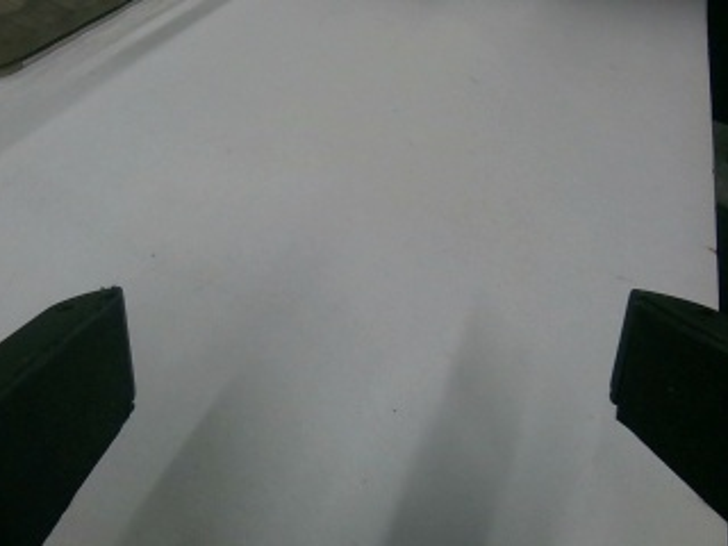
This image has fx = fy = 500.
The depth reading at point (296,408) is 4.9 in.
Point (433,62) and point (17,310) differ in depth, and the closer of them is point (17,310).
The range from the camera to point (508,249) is 6.8 in.
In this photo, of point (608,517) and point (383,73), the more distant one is point (383,73).
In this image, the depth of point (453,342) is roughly 5.7 in.
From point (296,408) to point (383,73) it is 6.3 in.
